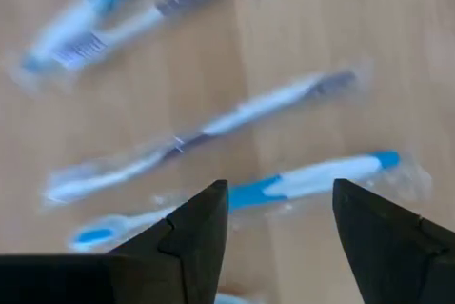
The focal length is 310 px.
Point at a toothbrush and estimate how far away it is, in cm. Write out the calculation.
Position in the image: (73, 183)
Endpoints: (45, 195), (356, 76)
Size in the image = √((356 - 45)² + (195 - 76)²) = 333 px
True size ≈ 19.8 cm
Depth = focal length × true size / size in the image = 310 × 19.8 / 333 = 18.4 cm
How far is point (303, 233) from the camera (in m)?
0.16
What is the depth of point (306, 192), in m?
0.16
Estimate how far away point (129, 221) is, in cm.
17.9
